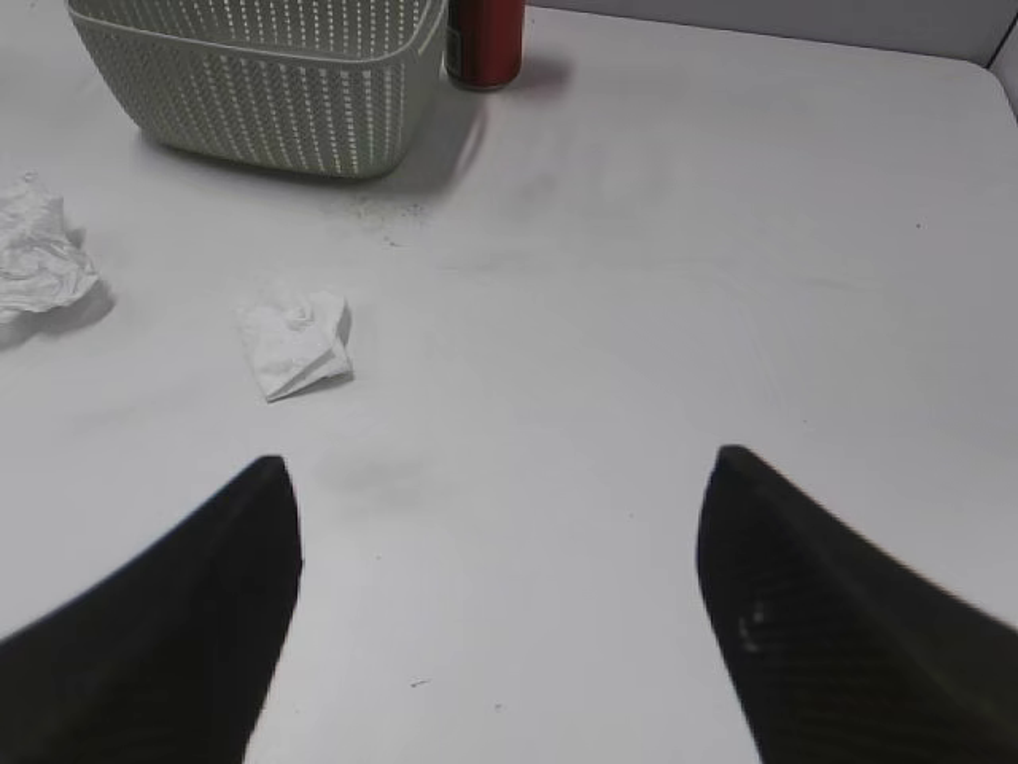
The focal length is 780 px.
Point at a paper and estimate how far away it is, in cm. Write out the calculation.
Position in the image: (291, 330)
Edges: (247, 354), (343, 319)
Apparent size = √((343 − 247)² + (354 − 319)²) = 102 px
Physical size ≈ 5.0 cm
Distance = focal length × physical size / apparent size = 780 × 5.0 / 102 = 38.2 cm
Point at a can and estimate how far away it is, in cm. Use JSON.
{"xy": [485, 27], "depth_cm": 48.6}
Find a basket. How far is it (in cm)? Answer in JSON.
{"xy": [303, 86], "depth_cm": 40.8}
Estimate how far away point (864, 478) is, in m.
0.352
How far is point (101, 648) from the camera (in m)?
0.071
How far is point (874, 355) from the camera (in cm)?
39.3
